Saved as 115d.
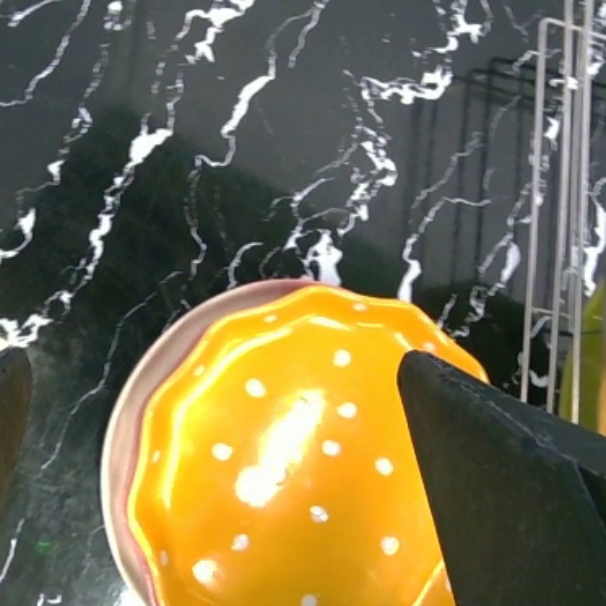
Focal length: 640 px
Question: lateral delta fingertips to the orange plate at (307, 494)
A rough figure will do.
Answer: right: 4 cm

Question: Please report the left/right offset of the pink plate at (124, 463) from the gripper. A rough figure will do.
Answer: left: 5 cm

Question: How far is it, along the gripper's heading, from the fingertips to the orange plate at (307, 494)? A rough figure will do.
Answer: 5 cm

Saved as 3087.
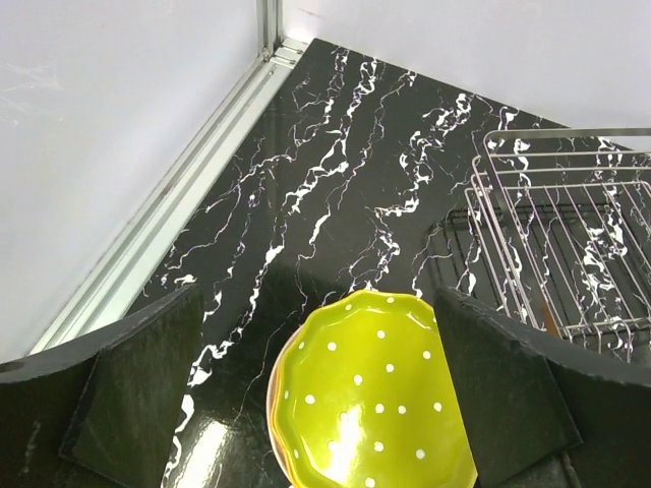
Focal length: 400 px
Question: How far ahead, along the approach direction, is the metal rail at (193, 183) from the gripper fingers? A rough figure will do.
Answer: 32 cm

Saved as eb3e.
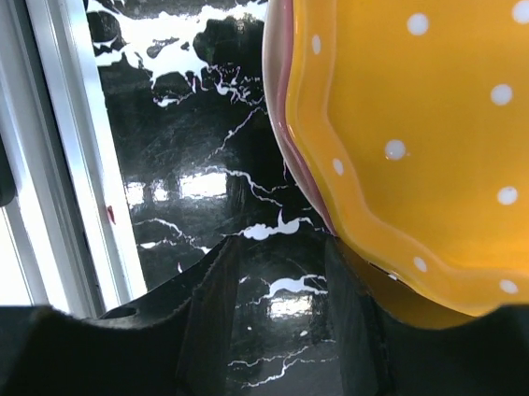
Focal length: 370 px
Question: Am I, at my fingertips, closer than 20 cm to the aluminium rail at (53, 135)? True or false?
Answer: true

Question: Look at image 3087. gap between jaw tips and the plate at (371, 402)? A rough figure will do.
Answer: 24 cm

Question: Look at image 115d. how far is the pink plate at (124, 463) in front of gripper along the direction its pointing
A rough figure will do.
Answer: 6 cm

